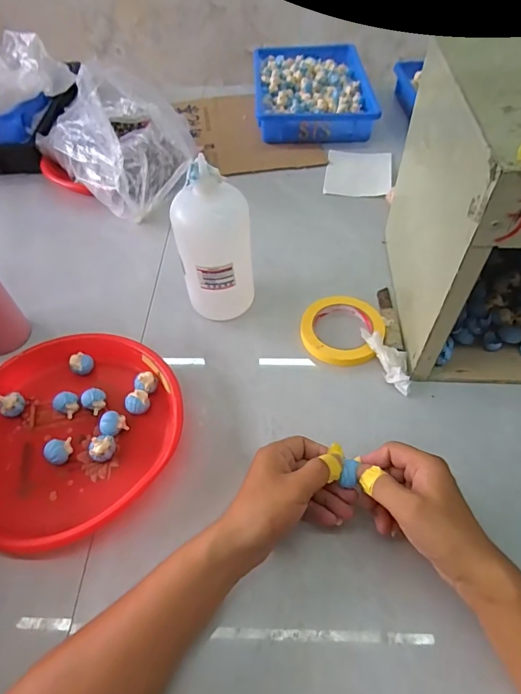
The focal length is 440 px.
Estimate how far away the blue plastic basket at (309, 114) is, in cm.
97.4
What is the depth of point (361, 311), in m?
0.568
